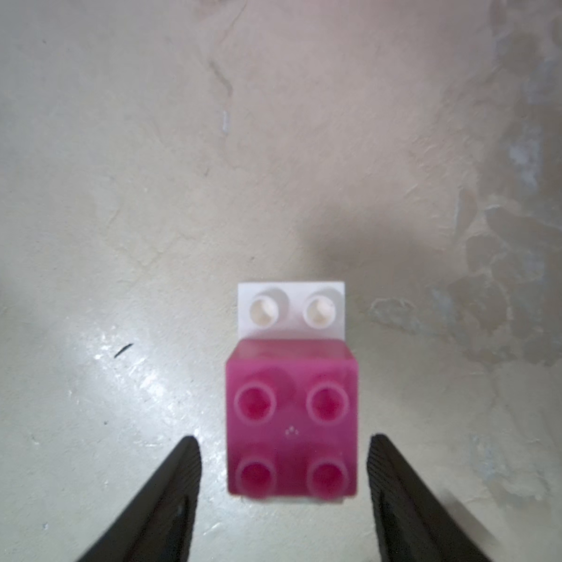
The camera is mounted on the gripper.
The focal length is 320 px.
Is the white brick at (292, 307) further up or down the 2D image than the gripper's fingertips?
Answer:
Up.
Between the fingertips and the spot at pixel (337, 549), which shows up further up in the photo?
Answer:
The fingertips.
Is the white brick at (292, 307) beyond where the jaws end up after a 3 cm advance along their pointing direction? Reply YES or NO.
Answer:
NO.
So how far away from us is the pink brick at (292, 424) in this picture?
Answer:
7.4 cm.
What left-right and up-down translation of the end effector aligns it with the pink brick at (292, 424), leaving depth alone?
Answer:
Right: 0.1 cm; up: 2.6 cm.
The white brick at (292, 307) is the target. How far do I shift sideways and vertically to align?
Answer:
Right: 0.2 cm; up: 4.0 cm.
